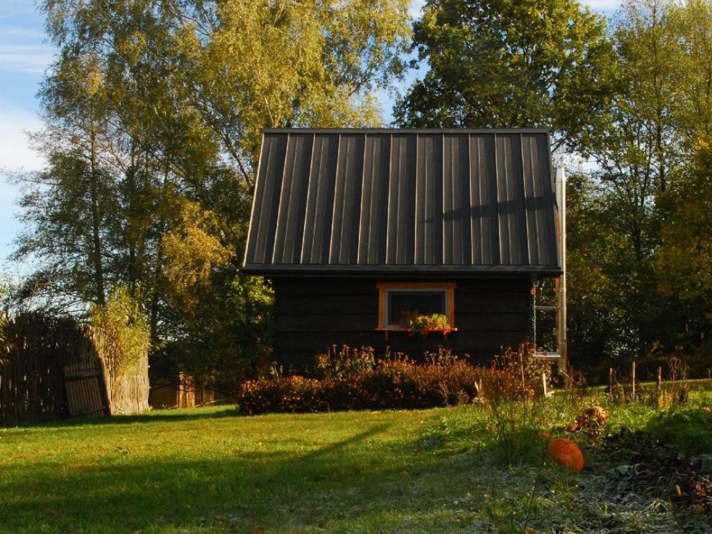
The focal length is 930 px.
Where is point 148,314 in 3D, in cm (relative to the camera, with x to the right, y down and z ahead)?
(-637, 144, 2891)

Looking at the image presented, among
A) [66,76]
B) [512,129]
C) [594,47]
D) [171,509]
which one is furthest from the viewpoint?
[594,47]

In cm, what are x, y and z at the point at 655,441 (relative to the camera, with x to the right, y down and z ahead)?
(241, 140, 735)

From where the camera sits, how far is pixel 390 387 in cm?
1486

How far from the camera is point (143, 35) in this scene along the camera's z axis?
90.0ft

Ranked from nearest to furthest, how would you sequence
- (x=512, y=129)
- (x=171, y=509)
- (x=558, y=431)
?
(x=171, y=509) < (x=558, y=431) < (x=512, y=129)

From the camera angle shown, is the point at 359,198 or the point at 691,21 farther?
the point at 691,21

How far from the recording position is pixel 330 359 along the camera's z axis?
15.9 metres

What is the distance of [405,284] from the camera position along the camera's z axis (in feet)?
53.9

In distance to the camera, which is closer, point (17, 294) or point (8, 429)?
point (8, 429)

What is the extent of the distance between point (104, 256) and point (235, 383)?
21.0 feet

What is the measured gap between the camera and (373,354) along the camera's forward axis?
16109 mm

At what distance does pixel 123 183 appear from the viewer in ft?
96.2

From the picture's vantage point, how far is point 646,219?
3100 centimetres

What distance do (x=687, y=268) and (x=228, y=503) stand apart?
2064cm

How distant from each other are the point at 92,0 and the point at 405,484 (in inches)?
955

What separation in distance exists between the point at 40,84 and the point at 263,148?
12682mm

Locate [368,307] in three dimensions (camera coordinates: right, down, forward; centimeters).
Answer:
(23, 72, 1640)

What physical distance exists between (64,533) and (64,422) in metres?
11.2

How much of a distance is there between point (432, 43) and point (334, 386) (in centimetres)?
2033

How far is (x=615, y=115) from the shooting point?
3217 cm

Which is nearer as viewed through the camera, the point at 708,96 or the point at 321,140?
the point at 321,140

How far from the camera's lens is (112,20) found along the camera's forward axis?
27.7 meters
